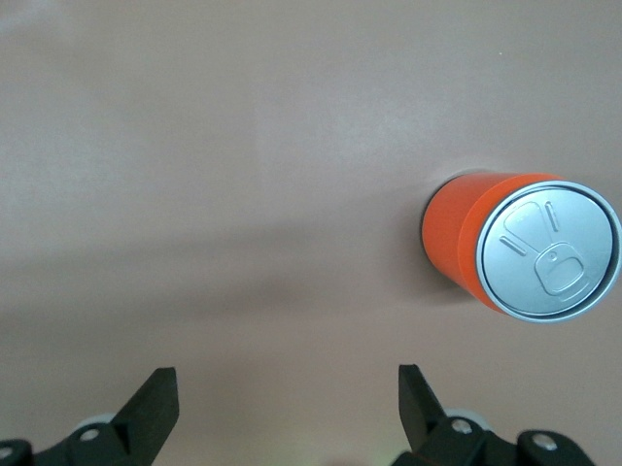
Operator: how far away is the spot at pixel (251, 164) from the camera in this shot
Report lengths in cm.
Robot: 61.2
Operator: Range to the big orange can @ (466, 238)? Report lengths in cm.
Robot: 45.4
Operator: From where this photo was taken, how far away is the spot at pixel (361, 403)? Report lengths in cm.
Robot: 68.1
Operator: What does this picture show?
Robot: It shows a view from above of an orange can on a plain beige-grey surface, with two black gripper fingers at the bottom edge.
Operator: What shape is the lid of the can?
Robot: The lid is round.
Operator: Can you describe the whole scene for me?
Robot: An orange can with a silver pull-tab lid stands on a plain, slightly shiny beige-grey surface, toward the right side of the view. Two black gripper fingers reach in from the bottom edge. Soft shadows stretch across the surface to the left of the can.
